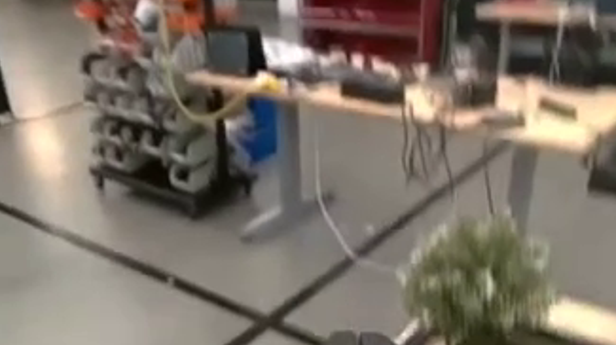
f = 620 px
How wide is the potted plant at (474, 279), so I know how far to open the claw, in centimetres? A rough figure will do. Looks like 17 cm.
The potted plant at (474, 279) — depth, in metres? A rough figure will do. 0.75 m, roughly.
